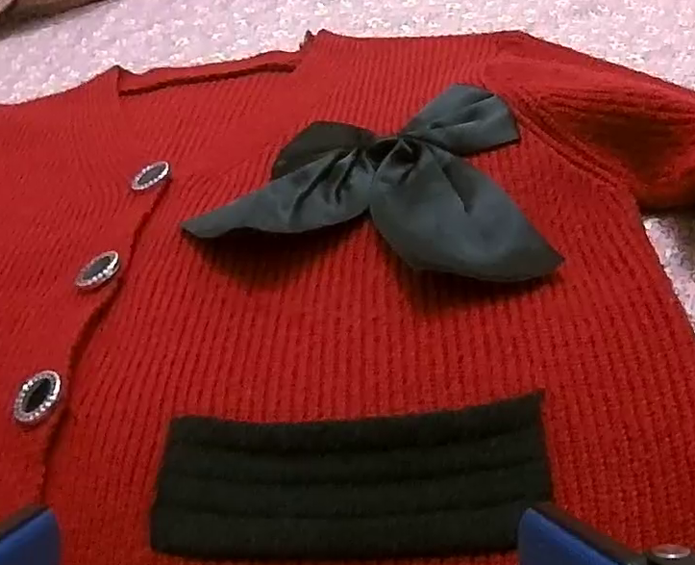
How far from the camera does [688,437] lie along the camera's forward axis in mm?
189

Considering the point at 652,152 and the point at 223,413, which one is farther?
the point at 652,152

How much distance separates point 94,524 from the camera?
20.3 centimetres

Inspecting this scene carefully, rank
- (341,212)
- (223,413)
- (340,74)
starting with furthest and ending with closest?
(340,74), (341,212), (223,413)

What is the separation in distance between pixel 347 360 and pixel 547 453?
73mm

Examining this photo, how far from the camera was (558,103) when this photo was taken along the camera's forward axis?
308mm

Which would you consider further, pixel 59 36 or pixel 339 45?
pixel 59 36

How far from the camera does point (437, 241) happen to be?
0.887 ft

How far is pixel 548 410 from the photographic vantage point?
0.691 ft

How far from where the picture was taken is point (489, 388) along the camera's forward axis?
22.0cm

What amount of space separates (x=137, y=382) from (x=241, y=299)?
52mm

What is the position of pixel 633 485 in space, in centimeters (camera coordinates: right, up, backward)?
(8.2, -5.6, -18.6)

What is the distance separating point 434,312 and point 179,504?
0.108 m

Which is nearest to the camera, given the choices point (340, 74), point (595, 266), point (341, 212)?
point (595, 266)

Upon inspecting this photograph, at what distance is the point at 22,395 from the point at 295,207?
138mm

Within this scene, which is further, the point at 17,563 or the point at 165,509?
the point at 165,509

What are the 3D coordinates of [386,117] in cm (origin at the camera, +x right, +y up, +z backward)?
(2.1, 8.4, -35.9)

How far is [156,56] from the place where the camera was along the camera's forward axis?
52.6cm

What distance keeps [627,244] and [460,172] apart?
0.250 feet

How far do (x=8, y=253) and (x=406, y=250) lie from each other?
0.623 feet

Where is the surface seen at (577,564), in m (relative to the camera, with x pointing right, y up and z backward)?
(0.037, -0.043, -0.103)

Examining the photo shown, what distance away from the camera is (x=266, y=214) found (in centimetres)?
30.4

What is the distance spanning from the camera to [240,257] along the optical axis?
0.950ft
